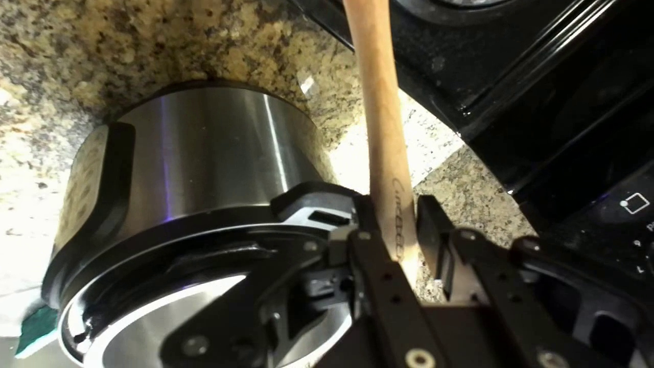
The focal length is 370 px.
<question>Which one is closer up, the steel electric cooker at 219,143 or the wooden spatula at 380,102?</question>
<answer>The wooden spatula</answer>
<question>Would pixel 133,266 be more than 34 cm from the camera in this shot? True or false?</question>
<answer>False</answer>
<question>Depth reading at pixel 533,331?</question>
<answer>Around 7.6 cm</answer>
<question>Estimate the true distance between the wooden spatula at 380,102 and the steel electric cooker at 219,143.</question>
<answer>Around 14.9 cm</answer>
